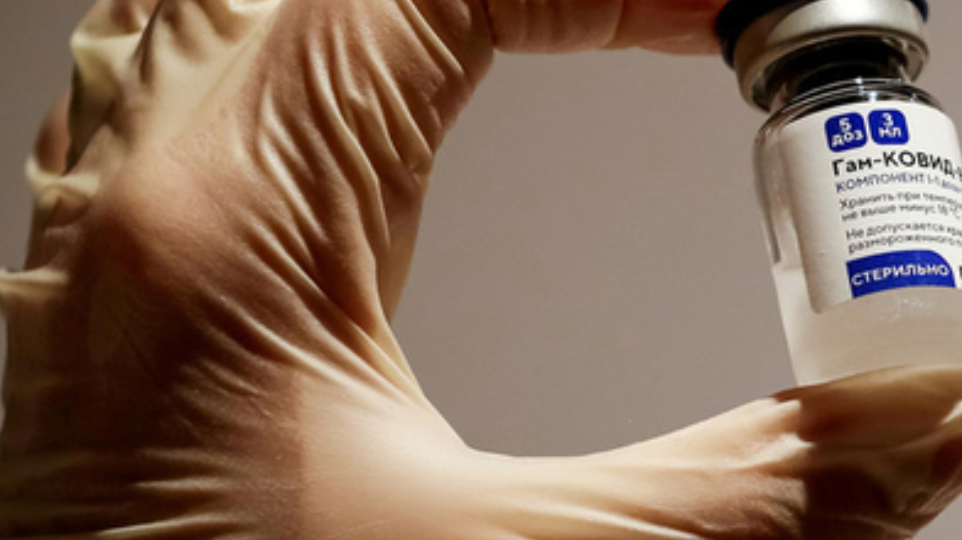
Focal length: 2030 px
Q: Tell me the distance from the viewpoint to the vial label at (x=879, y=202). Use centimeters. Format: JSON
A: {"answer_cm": 19.6}
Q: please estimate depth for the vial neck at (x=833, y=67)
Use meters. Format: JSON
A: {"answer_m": 0.212}
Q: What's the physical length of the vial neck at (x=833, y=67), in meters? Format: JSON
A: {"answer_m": 0.015}
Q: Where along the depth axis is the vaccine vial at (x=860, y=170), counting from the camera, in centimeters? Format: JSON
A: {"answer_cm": 19.7}
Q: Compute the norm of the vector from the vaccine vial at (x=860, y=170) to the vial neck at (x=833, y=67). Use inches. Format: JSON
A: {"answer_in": 0.7}
